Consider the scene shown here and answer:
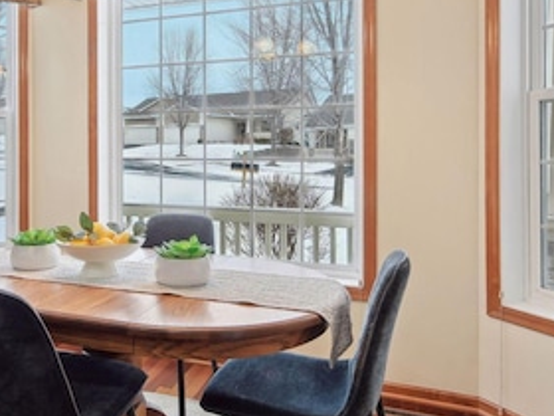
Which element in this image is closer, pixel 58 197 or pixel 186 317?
pixel 186 317

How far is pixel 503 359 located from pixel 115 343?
1.94 m

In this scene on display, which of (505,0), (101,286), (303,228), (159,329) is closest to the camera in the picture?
(159,329)

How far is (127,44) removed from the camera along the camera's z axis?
344cm

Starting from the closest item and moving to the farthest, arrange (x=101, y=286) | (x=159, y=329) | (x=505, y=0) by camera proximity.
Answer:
(x=159, y=329) < (x=101, y=286) < (x=505, y=0)

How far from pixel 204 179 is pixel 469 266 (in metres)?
1.42

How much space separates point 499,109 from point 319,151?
0.86 metres

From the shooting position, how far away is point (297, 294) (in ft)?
6.02

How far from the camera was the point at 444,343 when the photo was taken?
3006 millimetres

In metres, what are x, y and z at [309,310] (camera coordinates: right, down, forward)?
(0.07, 0.27, 1.69)

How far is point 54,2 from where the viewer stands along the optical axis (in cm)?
337

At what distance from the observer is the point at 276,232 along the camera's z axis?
3.32 metres

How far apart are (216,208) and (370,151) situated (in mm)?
926

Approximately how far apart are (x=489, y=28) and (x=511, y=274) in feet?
3.53

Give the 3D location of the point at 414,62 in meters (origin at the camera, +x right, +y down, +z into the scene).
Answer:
(0.62, -0.69, 2.90)

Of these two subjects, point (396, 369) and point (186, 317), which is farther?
point (396, 369)

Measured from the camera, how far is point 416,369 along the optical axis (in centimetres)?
305

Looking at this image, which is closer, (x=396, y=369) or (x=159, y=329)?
(x=159, y=329)

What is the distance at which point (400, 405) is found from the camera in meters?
3.02

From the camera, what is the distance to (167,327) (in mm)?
1494

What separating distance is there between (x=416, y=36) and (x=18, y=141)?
233 centimetres

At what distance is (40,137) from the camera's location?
11.4ft

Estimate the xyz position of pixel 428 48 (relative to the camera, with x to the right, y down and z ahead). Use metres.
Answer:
(0.68, -0.75, 2.88)
